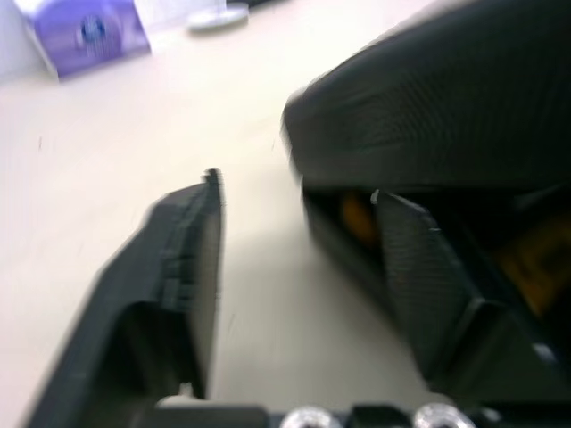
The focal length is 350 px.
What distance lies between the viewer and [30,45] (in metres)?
0.470

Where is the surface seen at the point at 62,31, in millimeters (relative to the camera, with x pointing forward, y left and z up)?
(481, 308, 253)

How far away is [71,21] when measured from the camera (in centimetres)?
48.2

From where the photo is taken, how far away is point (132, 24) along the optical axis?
0.522 meters

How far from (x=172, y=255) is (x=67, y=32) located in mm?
572

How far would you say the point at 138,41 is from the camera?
53.4 centimetres

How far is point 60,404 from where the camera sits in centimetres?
5.1

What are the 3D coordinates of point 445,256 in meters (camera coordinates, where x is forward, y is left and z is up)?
(0.062, -0.029, -0.008)

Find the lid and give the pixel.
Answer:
[446, 99]

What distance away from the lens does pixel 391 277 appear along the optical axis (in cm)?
8.5

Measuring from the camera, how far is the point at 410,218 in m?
0.072

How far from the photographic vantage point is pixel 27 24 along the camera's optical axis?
45.8cm
